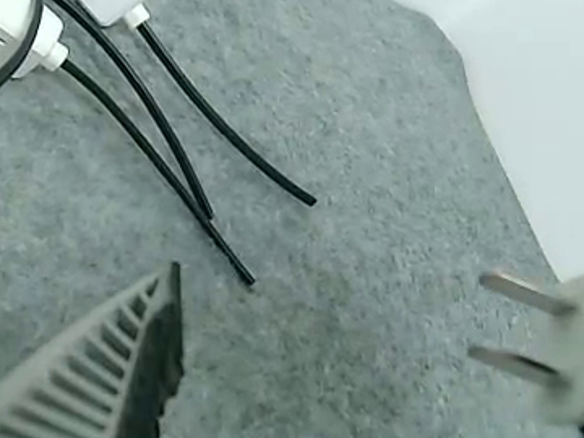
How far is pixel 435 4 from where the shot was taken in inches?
29.37

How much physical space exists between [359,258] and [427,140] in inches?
8.26

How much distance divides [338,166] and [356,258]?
6.7cm

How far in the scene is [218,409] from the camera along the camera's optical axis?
0.918ft

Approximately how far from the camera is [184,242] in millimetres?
307

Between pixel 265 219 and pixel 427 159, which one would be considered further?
pixel 427 159

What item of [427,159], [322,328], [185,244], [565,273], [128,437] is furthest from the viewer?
[565,273]

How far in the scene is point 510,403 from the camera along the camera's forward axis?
1.576 feet

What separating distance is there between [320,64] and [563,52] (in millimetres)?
323

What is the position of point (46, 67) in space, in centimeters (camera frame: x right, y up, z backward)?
(-9.4, 5.8, -27.3)

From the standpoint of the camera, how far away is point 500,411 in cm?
46.4

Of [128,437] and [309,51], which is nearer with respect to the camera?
[128,437]

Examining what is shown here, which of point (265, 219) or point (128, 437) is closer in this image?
point (128, 437)

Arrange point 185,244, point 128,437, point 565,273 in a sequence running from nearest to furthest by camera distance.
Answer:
1. point 128,437
2. point 185,244
3. point 565,273

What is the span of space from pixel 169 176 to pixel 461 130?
1.387ft

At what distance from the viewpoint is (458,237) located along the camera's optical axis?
0.546m

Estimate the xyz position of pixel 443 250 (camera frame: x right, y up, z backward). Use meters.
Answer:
(0.104, -0.021, -0.514)

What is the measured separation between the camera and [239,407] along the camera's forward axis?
289 mm

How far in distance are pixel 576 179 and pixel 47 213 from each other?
55.3 centimetres

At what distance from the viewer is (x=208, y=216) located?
0.325 m

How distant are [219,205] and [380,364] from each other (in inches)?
4.76

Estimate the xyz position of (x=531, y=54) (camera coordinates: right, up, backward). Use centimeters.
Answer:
(23.8, 16.4, -73.1)

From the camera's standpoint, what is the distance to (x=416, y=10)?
2.434ft
